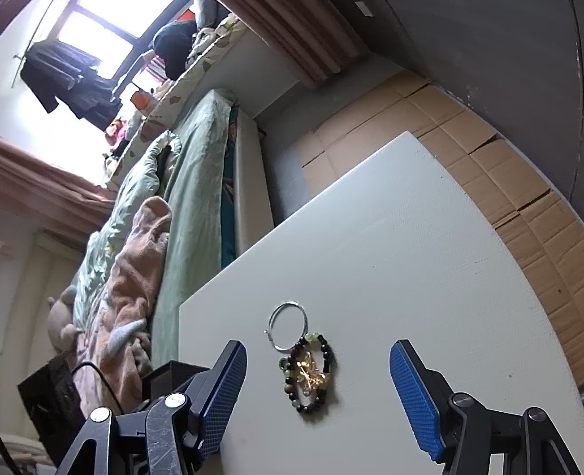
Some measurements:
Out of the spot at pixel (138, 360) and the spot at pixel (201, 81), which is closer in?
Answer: the spot at pixel (138, 360)
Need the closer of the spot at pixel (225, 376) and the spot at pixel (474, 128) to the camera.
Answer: the spot at pixel (225, 376)
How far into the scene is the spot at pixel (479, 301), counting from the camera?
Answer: 15.5 centimetres
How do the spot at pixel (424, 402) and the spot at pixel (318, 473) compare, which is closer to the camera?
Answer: the spot at pixel (424, 402)
